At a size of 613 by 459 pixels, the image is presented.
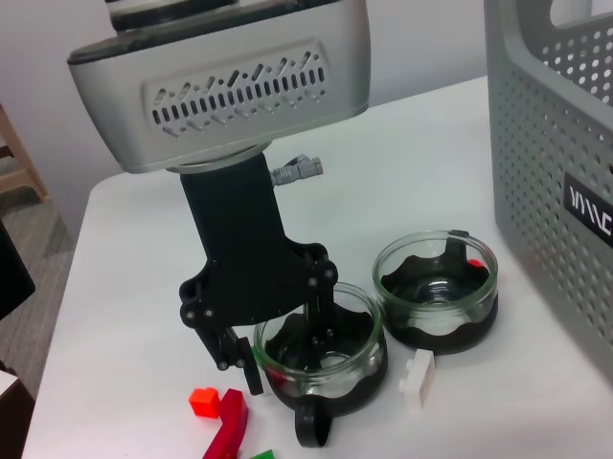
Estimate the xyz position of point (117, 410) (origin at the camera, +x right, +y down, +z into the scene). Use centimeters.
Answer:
(-12.5, 11.5, 37.6)

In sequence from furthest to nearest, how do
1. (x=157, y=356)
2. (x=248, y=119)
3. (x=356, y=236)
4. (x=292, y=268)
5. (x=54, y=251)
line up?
1. (x=54, y=251)
2. (x=356, y=236)
3. (x=157, y=356)
4. (x=292, y=268)
5. (x=248, y=119)

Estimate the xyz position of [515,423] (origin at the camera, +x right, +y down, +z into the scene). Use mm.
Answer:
(108, 102, 311)

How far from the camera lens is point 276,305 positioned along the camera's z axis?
11.85 inches

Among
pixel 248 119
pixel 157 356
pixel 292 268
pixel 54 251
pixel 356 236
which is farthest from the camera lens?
pixel 54 251

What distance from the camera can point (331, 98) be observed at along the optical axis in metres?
0.227

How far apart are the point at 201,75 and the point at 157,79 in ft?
0.052

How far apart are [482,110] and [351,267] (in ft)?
0.871

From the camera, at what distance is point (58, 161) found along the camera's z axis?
2.174 feet

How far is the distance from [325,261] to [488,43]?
0.171 m

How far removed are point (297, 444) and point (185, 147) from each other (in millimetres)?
188

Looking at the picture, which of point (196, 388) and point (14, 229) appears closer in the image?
point (196, 388)

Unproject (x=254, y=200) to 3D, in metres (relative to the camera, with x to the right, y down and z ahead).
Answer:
(-0.027, -0.015, 0.265)

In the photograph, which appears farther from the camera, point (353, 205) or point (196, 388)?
point (353, 205)

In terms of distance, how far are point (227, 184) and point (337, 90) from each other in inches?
2.60

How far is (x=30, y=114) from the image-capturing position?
0.628m

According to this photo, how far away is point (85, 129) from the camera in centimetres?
64.7

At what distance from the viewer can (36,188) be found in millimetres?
2297

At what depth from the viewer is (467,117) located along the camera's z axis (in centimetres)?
59.8

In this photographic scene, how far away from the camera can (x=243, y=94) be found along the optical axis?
0.220 meters

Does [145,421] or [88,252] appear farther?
[88,252]

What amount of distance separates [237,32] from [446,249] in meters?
0.227

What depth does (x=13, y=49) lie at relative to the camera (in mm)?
587
